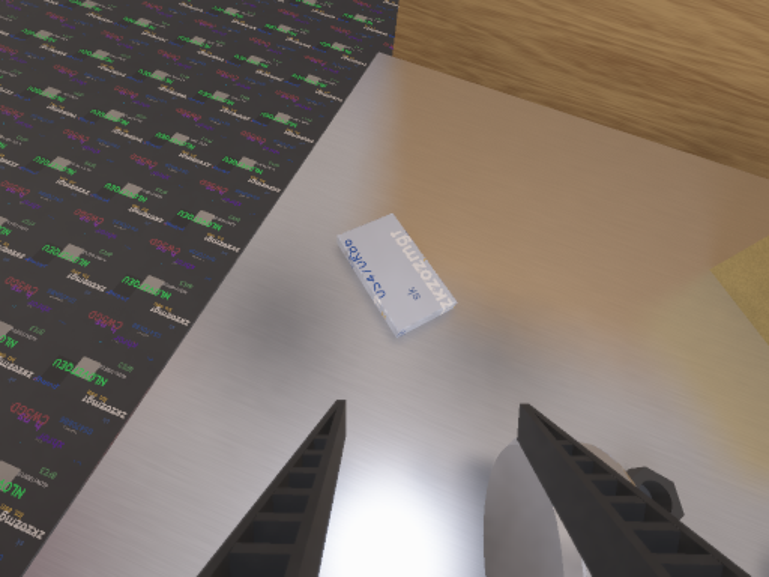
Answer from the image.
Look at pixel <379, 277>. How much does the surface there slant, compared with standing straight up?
90°.
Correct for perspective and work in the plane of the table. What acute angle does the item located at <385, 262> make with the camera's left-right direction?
59°.
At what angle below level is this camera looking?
61°.
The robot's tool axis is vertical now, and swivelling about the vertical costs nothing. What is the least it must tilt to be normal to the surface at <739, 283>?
78°.
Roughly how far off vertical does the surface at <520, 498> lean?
0°.
